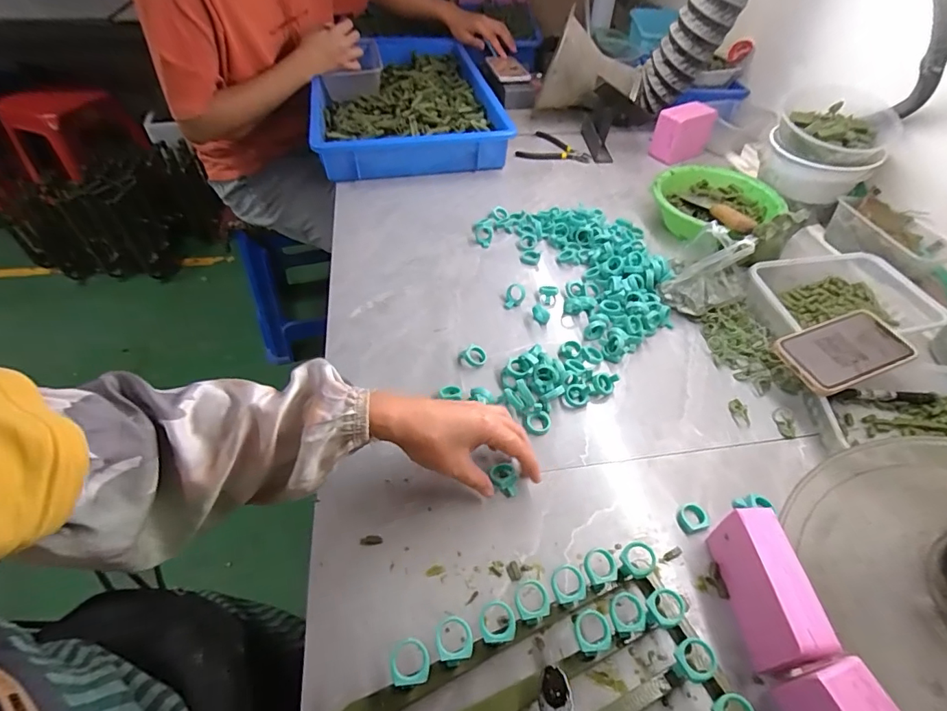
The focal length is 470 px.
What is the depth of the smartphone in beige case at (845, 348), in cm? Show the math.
Edges: (774, 343), (916, 356)
True size: about 16.4 cm
Size in the image = sqrt((916 - 774)^2 + (356 - 343)^2) = 143 px
Distance from the camera = focal length * true size / size in the image = 470 * 16.4 / 143 = 53.9 cm
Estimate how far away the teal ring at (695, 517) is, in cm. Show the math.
Edges: (685, 504), (698, 532)
True size: about 3.1 cm
Size in the image = sqrt((698 - 685)^2 + (532 - 504)^2) = 31 px
Distance from the camera = focal length * true size / size in the image = 470 * 3.1 / 31 = 47.0 cm
